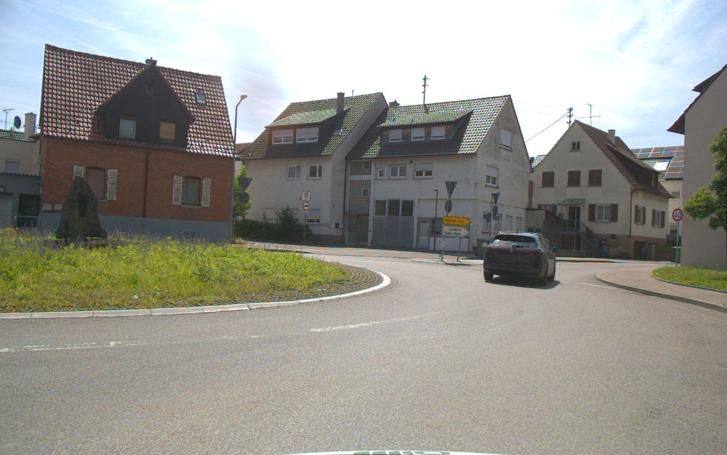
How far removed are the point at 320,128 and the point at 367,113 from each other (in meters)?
3.99

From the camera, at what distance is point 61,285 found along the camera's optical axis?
10275mm

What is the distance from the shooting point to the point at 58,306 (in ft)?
29.3

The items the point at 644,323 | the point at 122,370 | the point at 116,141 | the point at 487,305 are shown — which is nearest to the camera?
the point at 122,370

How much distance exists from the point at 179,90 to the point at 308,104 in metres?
18.5

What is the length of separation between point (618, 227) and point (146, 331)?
45.5m

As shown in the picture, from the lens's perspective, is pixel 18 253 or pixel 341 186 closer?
pixel 18 253

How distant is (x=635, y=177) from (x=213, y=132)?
3348cm

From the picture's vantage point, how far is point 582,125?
5013 cm

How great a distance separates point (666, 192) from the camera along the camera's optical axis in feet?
174

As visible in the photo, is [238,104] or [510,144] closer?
[238,104]

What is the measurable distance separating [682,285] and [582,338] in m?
11.9

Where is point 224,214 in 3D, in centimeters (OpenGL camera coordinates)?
(-807, 51, -3404)

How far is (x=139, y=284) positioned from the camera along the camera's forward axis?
414 inches

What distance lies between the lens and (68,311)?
28.8 ft

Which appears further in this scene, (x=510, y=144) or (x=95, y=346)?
(x=510, y=144)

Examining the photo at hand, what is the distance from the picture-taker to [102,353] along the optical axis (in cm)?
657

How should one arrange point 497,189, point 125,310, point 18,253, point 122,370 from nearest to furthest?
point 122,370 → point 125,310 → point 18,253 → point 497,189

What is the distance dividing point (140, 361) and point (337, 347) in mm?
2259

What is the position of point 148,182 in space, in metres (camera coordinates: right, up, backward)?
(-11.57, 2.07, -31.99)

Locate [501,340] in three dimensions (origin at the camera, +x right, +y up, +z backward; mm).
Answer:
(1781, -1499, -8262)

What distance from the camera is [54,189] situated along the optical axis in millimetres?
29763

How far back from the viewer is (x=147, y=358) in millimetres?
6473
